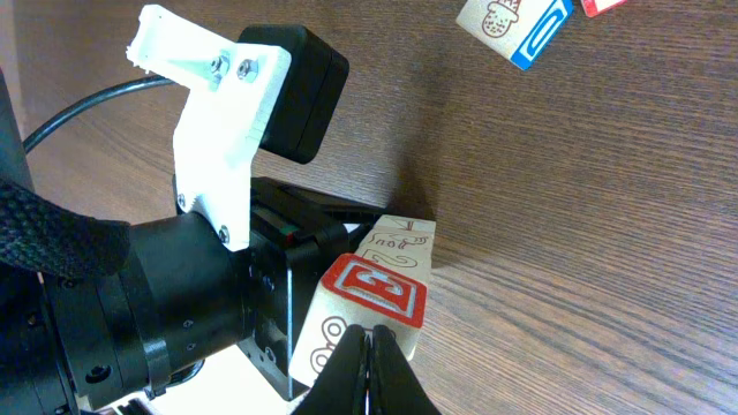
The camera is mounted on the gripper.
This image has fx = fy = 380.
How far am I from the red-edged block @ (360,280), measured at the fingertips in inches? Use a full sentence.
The gap between the jaw tips and the red-edged block @ (360,280) is about 1.2 inches.
